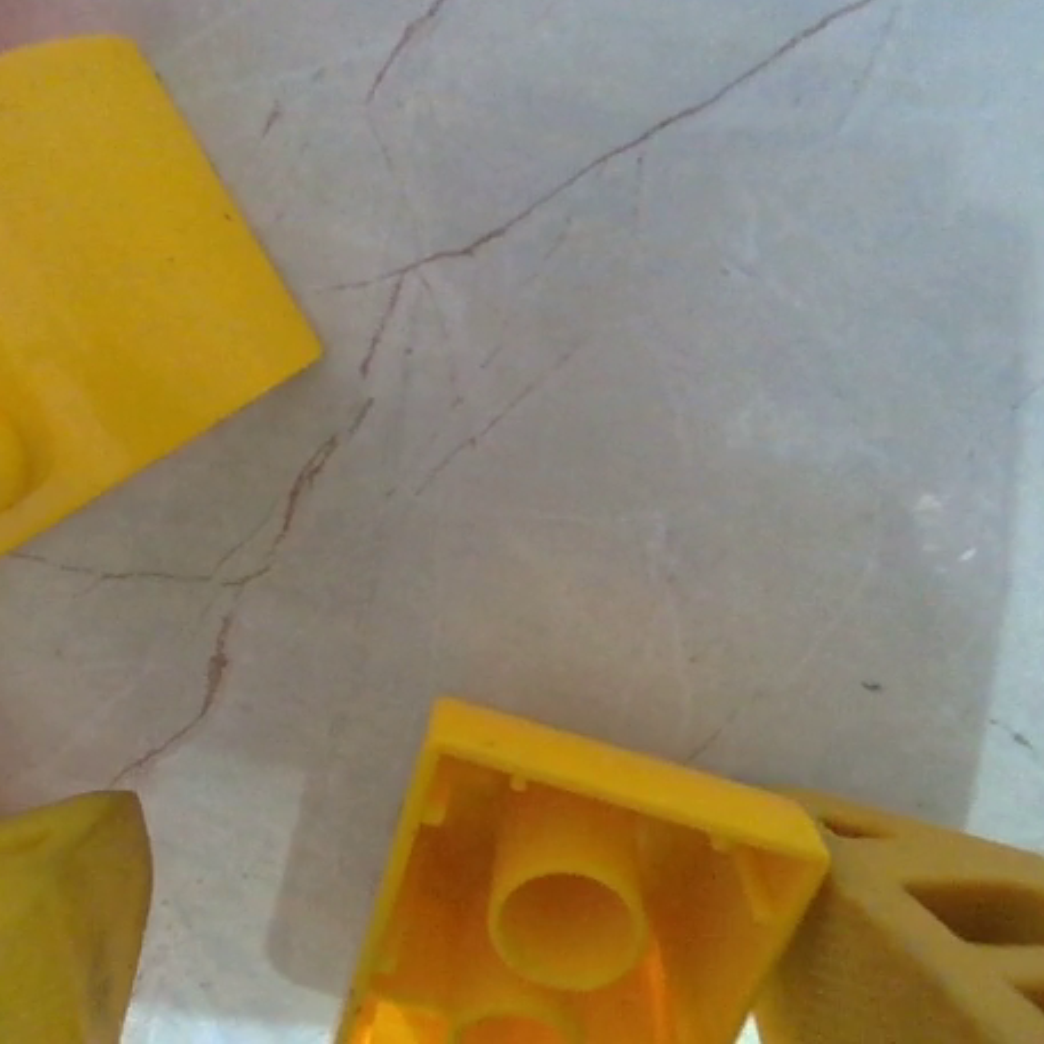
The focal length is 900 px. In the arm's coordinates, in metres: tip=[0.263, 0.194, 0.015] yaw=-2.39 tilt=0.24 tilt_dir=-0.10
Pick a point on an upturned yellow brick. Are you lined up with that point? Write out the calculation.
Upturned yellow brick: at (579, 896)
Where the gripper would land: (432, 837)
Error right in the picture: about 0.015 m
Error up in the picture: about 0.004 m
Picture right, in the arm's axes = (cos(yaw), sin(yaw)) = (cos(-2.39), sin(-2.39)) = (-0.731, -0.683)
Picture up, in the arm's axes = (-sin(yaw), cos(yaw)) = (0.683, -0.731)
Move = error right * picture right + error up * picture up = 0.015 * (-0.731, -0.683) + 0.004 * (0.683, -0.731) = (-0.008, -0.013) m
Target = tip + move = (0.263, 0.194) + (-0.008, -0.013) = (0.255, 0.181) m
Length of the move = sqrt((-0.008)^2 + (-0.013)^2) = 0.015 m
Lined up (within 0.02 m)? 0.015 < 0.02, so yes
